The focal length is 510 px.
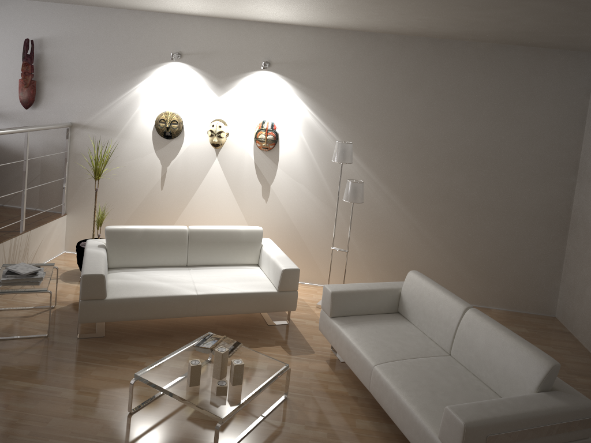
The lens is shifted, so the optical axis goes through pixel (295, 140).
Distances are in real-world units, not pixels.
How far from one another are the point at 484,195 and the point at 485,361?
2.44 meters

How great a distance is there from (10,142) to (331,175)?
3671 mm

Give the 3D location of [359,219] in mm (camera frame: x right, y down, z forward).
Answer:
(699, 856, 5488)

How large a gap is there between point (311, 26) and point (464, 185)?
233cm

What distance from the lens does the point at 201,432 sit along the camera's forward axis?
305cm

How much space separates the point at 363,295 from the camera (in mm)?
4039

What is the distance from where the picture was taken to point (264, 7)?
4.43 meters

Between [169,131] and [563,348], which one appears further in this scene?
[169,131]

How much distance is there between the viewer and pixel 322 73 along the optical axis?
5386 mm

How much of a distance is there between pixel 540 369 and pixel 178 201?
393 cm

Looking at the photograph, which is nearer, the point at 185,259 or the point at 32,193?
the point at 185,259

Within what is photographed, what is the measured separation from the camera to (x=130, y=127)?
5619 mm

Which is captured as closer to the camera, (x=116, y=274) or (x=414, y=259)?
(x=116, y=274)

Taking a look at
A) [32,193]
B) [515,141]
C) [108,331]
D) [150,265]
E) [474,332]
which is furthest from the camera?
[32,193]

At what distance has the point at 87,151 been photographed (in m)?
5.69

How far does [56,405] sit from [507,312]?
4359 mm

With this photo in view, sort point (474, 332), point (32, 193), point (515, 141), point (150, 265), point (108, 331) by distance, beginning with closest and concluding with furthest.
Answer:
1. point (474, 332)
2. point (108, 331)
3. point (150, 265)
4. point (515, 141)
5. point (32, 193)

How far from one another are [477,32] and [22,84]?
4.80 metres

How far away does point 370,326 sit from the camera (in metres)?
3.82

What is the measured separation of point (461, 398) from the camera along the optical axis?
117 inches

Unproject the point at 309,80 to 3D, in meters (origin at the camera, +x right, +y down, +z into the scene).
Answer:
(0.15, -0.64, 5.40)

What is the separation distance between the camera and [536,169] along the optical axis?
5282 mm

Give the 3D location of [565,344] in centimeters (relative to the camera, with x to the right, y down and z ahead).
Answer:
(254, 192, 477)
